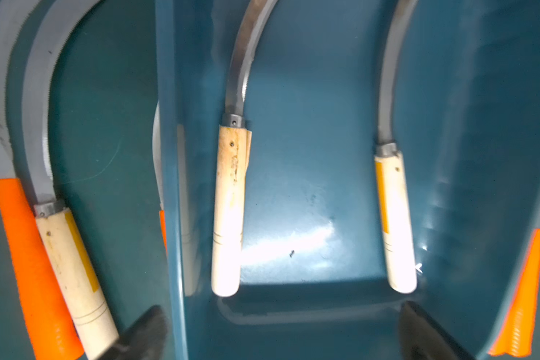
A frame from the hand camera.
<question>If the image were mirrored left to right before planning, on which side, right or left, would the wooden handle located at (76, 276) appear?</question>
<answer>right</answer>
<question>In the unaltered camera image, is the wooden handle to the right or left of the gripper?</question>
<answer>left</answer>
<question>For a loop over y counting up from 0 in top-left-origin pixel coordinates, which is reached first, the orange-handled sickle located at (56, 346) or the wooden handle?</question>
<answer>the wooden handle</answer>
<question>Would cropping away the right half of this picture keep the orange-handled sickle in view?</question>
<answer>yes</answer>
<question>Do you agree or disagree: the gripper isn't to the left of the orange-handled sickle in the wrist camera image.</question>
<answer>agree</answer>
